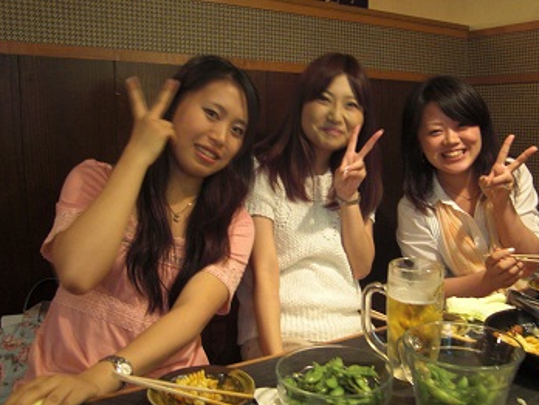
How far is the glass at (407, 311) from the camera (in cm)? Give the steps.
Edges: (402, 257), (402, 380)
Real size ~ 18.5 cm
Size in pixels = 380 - 257 = 123 px
Focal length ~ 550 px
Distance = focal length * real size / size in pixels = 550 * 18.5 / 123 = 82.7 cm
